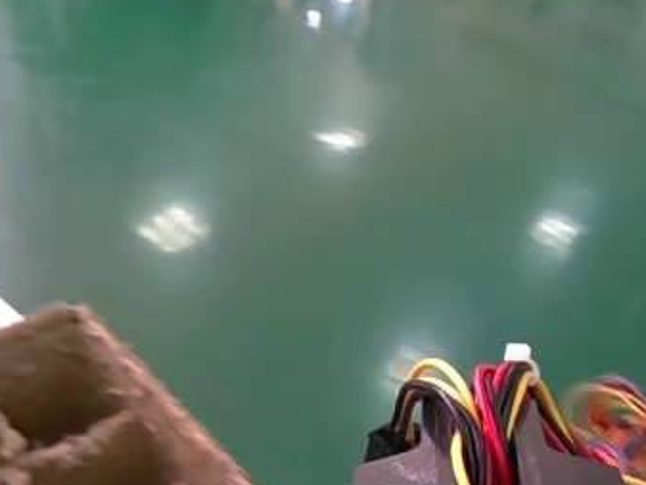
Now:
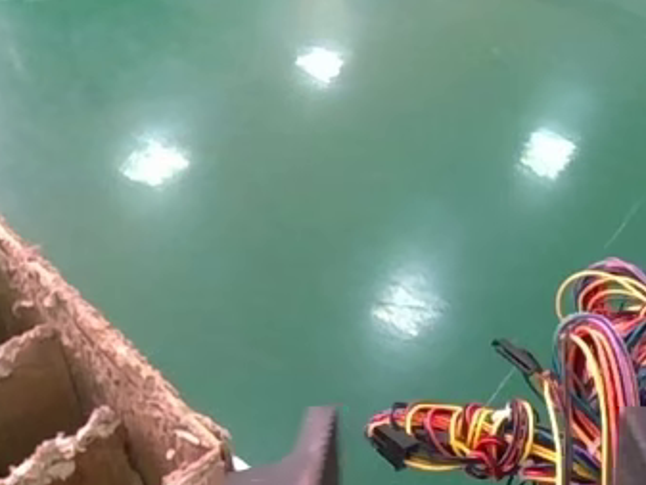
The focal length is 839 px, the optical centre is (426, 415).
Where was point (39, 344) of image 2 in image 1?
[126, 427]
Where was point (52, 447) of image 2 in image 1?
out of view
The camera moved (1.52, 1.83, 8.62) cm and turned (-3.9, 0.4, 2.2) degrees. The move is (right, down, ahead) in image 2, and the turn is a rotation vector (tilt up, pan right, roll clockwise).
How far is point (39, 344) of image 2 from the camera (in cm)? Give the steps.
Match in image 1: (126, 427)
Lens distortion: small
Without the rotation = (126, 427) rotated by (3.9, -0.4, -2.2) degrees = (119, 381)
Parallax in x = 119 - 39 = 80 px
Pixels from centre = 119 - 426 = -307 px
Depth = (focal length · move right - pixels from centre · move ahead) / parallax = (839 · 1.52 - (-307) · 8.62) / 80 = (1275.28 - (-2646.34)) / 80 = 3921.62 / 80 = 49.0 cm
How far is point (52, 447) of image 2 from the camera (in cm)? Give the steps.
Match in image 1: out of view, so can't triangulate
Depth ≈ 44.0 cm
